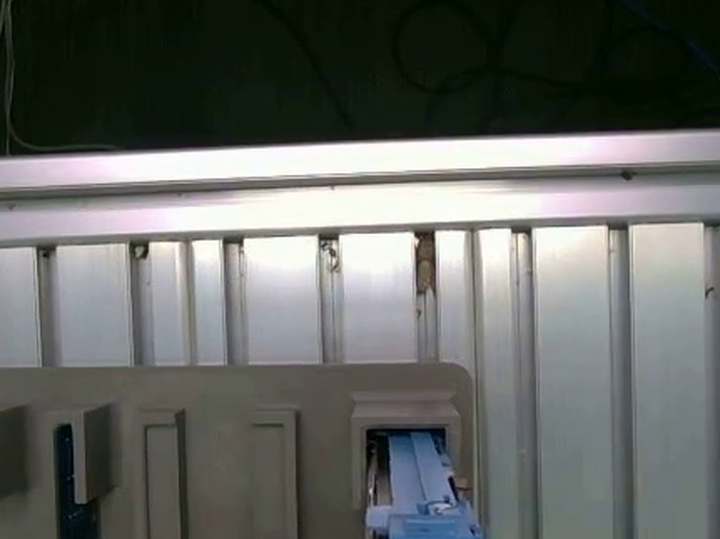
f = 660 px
Farther one, the spot at (642,34) or the spot at (577,516)?
A: the spot at (577,516) B: the spot at (642,34)
B
Determine whether the spot at (343,401) is located at a distance greater than 530 millimeters from the camera.
A: No B: Yes
A
If I'm looking through this camera, how far away is the spot at (24,167)?
A: 284 millimeters B: 192 millimeters C: 130 millimeters
A
Could you work out the distance between the spot at (343,401) and the spot at (532,463)?
A: 55 millimeters B: 84 millimeters
B
Let me know the depth of the spot at (714,511).
A: 551 millimeters B: 128 millimeters C: 265 millimeters D: 61 millimeters
C
depth from camera for the spot at (279,192)
A: 281 millimeters B: 135 millimeters C: 65 millimeters
A
Depth reading at the spot at (532,463)?
A: 60 millimeters B: 127 millimeters C: 270 millimeters D: 28 millimeters
C
Estimate the real-world distance between the spot at (24,167) and the spot at (714,511).
A: 181 millimeters B: 324 millimeters
B
